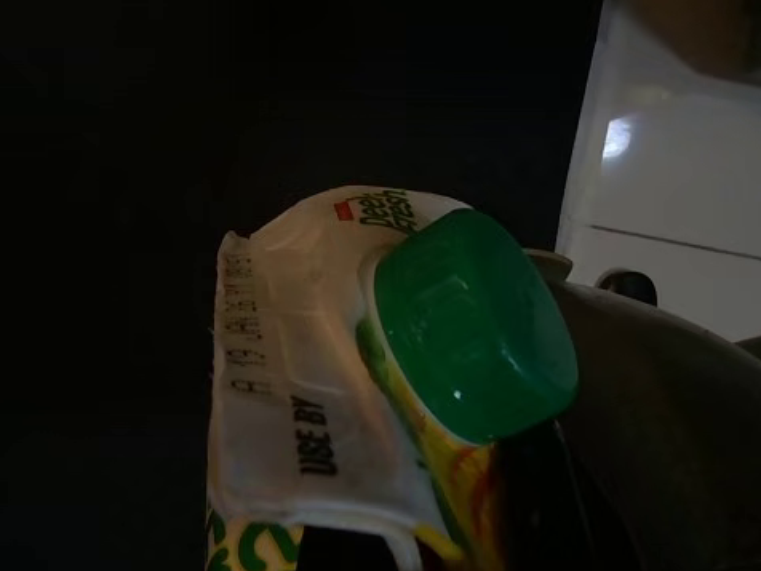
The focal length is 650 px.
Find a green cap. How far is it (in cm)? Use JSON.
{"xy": [466, 328], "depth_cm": 6.7}
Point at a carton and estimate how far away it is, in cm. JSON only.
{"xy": [328, 427], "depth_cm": 6.7}
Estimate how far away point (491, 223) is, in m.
0.073
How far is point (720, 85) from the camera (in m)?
0.589
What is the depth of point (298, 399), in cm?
6.9
